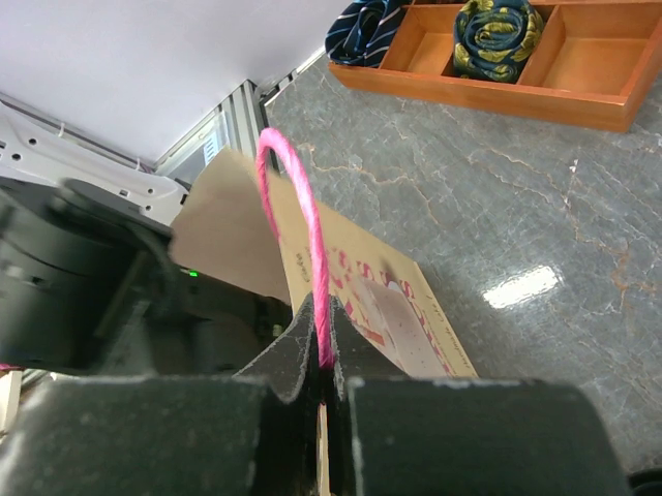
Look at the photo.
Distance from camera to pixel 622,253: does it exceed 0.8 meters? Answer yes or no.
no
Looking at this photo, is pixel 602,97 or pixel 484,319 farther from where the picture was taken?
pixel 484,319
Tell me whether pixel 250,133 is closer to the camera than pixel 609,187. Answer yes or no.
no
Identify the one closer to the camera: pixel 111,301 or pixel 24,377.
pixel 111,301
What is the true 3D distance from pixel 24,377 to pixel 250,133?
about 0.753 meters
